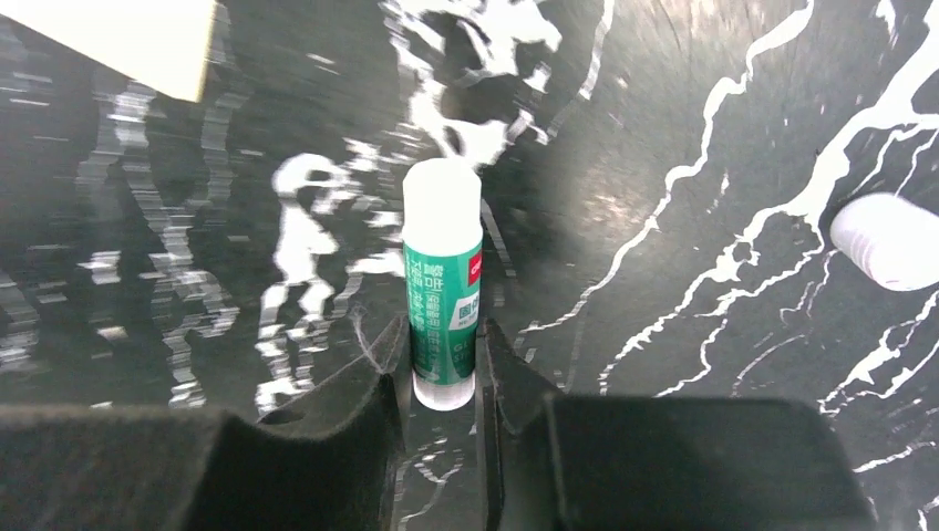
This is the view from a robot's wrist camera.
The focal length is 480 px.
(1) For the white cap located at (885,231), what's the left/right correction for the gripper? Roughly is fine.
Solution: Just about 12 cm to the right.
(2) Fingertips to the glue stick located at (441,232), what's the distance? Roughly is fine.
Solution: That's about 5 cm.
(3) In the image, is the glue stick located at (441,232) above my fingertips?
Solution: Yes.
